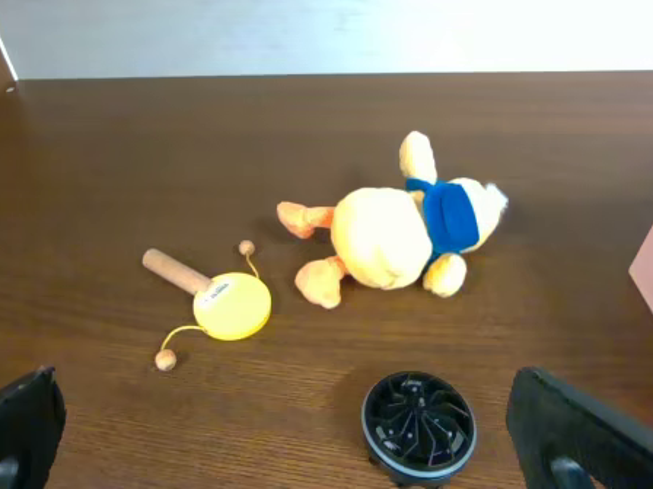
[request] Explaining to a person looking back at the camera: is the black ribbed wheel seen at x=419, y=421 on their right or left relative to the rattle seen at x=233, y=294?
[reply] left
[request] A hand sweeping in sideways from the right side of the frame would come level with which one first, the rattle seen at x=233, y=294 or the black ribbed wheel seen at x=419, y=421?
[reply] the black ribbed wheel
